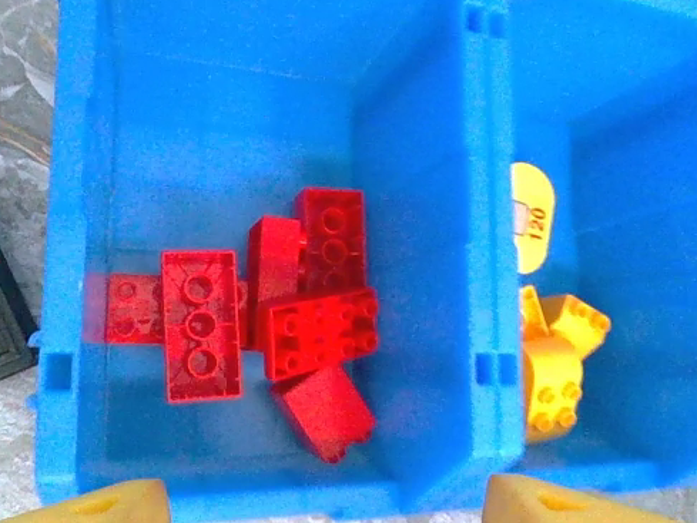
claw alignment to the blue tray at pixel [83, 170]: 7 centimeters to the left, 3 centimeters up.
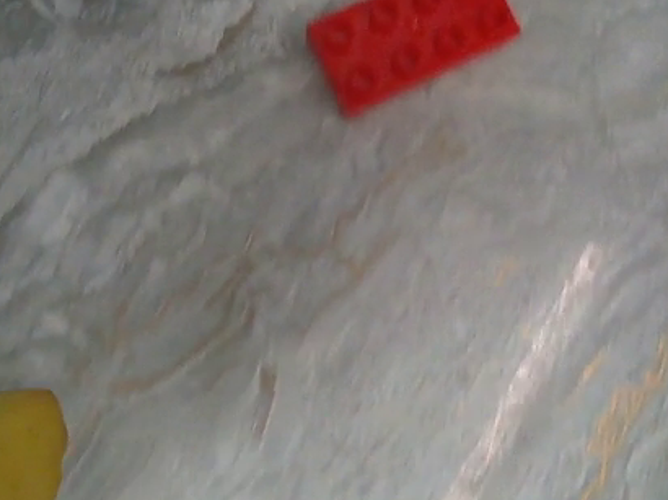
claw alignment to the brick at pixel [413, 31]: 1 centimeter to the right, 3 centimeters up.
